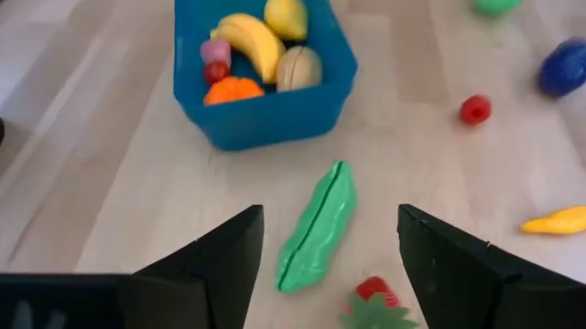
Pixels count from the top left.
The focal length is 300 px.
Lining the jaws up with the banana at (252, 41) requires a translation of 50 mm to the left and 72 mm up.
In the pointing direction, the distance still to close between the jaws and the green pea pod at (317, 228) is 66 mm.
The axial distance from the jaws to the strawberry at (375, 300) is 32 mm.
